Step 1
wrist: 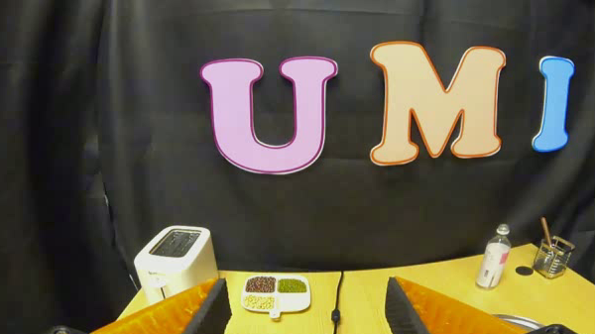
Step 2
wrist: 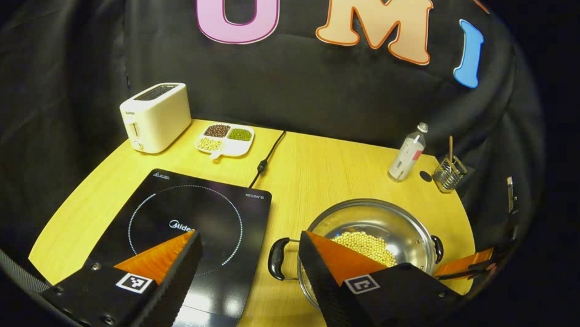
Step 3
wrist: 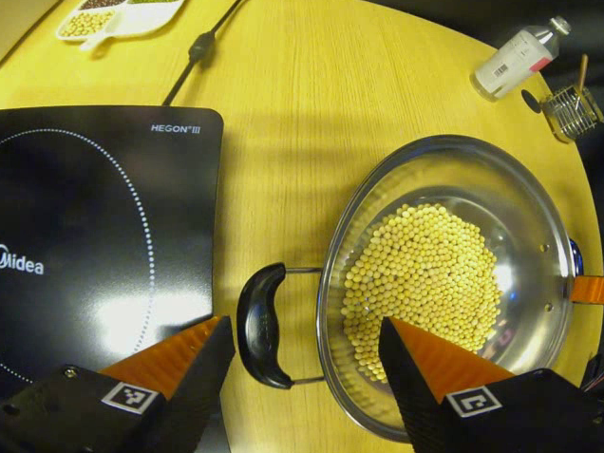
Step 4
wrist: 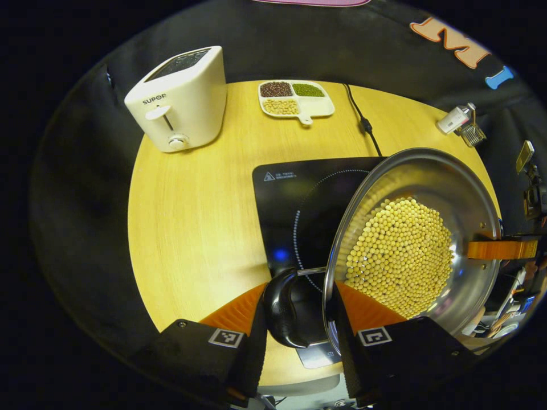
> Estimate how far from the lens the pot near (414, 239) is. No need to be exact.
Approx. 17 cm
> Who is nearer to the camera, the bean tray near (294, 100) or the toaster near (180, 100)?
The toaster
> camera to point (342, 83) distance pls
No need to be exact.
Approx. 37 cm
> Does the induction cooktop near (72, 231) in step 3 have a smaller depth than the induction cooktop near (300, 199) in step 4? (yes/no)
Yes
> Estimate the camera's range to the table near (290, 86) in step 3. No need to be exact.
Approx. 26 cm
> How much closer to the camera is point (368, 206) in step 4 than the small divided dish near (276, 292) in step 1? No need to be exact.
50 cm
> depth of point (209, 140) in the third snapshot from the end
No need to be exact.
Approx. 52 cm
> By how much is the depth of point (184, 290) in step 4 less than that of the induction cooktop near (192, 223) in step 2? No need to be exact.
8 cm
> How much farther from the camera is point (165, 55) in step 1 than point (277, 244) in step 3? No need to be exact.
47 cm
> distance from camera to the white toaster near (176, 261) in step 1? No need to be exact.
Approx. 53 cm
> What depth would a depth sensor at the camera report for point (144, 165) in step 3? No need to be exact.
Approx. 17 cm
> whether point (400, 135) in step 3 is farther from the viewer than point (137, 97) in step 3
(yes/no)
Yes
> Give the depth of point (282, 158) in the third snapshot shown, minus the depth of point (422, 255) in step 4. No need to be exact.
8 cm
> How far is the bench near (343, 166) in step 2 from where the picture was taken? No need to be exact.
Approx. 53 cm
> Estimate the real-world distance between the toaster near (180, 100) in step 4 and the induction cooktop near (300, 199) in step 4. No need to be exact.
Approx. 20 cm
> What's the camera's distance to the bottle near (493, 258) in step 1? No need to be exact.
Approx. 59 cm
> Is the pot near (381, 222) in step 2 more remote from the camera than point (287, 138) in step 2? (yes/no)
No
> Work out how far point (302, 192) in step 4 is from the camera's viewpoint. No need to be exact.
Approx. 22 cm
